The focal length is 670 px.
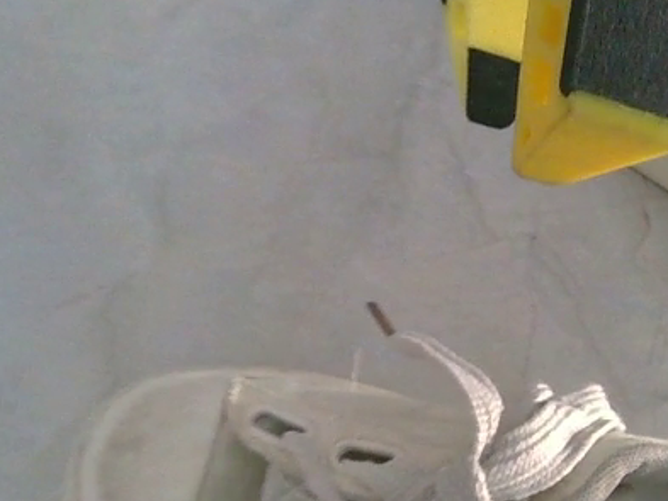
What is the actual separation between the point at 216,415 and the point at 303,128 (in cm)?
17.9

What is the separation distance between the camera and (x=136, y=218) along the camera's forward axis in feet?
1.050

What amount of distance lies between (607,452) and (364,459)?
67 mm

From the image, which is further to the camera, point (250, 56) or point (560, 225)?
point (250, 56)

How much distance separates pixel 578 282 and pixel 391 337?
8.6 centimetres

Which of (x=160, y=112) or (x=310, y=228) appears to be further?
(x=160, y=112)

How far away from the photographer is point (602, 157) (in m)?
0.148

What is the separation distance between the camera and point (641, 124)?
0.448 feet

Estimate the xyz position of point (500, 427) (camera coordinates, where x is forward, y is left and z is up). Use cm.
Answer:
(15.7, -4.1, -4.3)

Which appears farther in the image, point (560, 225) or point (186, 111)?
point (186, 111)

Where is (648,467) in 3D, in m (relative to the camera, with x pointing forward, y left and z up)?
(0.159, -0.080, -0.055)

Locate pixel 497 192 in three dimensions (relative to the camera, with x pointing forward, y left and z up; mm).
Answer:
(312, -77, 27)

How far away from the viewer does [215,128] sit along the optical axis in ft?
1.146

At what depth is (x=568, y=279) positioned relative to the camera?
28.1cm

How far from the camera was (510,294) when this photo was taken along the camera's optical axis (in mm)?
280

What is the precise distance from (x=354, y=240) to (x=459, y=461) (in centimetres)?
16.4

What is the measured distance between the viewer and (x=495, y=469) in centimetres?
14.5

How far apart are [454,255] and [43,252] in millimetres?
185

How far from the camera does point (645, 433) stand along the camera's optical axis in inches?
9.44

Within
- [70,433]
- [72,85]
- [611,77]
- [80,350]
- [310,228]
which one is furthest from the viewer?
[72,85]

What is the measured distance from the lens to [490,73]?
0.626 feet

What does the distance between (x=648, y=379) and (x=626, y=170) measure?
0.109 meters

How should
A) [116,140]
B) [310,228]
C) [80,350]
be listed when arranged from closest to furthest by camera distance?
[80,350] → [310,228] → [116,140]
